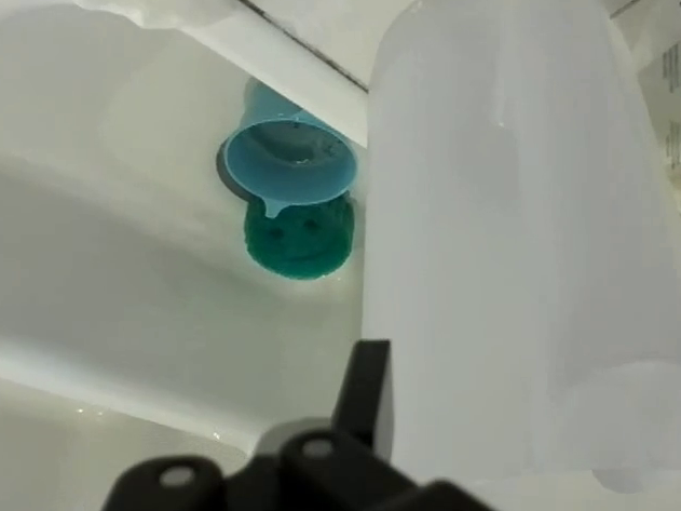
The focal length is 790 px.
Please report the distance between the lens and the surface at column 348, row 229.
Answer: Close to 74.5 cm.
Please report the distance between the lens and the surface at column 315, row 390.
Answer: Close to 81.4 cm.
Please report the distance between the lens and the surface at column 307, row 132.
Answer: Close to 64.5 cm.
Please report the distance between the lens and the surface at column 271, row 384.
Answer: Close to 78.8 cm.
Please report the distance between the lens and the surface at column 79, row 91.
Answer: Close to 64.6 cm.
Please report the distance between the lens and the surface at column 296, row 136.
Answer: Close to 65.3 cm.
